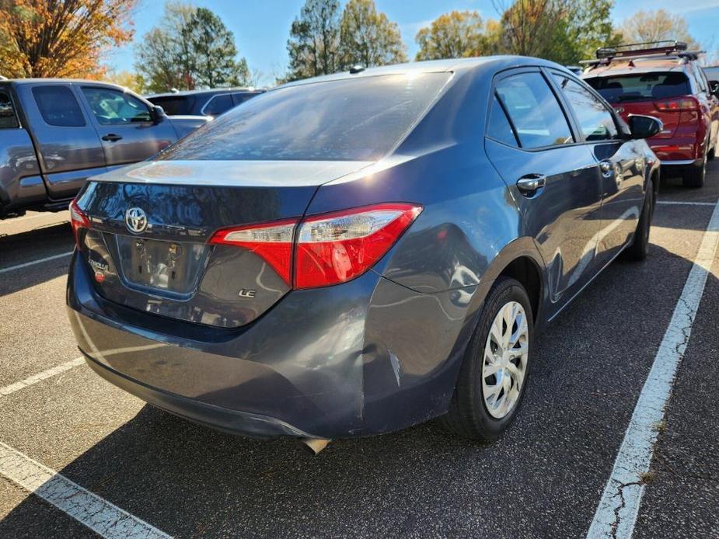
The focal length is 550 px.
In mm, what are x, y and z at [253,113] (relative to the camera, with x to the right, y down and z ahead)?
(-535, -787, 2748)

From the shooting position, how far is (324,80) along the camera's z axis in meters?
2.88

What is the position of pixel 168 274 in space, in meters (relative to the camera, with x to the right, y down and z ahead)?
(-0.65, 0.02, 1.86)

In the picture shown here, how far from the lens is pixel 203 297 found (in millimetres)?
1773

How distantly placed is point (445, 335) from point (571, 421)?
958 millimetres

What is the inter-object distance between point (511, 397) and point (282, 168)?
1355mm

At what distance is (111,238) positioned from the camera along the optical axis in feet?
6.65

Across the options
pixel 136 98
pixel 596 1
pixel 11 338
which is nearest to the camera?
pixel 11 338

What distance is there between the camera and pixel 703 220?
5867 mm

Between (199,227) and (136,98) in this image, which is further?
(136,98)

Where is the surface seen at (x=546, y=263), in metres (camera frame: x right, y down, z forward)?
(0.86, -0.03, 2.51)

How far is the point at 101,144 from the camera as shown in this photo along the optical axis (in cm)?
676

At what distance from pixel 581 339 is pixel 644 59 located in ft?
21.1

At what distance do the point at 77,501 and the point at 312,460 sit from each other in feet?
2.94

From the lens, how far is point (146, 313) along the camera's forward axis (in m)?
1.93

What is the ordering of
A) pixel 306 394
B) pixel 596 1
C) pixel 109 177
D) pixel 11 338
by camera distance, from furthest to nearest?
1. pixel 596 1
2. pixel 11 338
3. pixel 109 177
4. pixel 306 394

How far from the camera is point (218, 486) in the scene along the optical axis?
212cm

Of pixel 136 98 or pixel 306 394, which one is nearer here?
pixel 306 394

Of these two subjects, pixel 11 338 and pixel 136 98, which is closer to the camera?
pixel 11 338

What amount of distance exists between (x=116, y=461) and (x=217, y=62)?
224 ft

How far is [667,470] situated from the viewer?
2.06 m

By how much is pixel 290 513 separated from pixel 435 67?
201 centimetres

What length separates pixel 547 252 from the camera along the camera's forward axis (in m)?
2.50
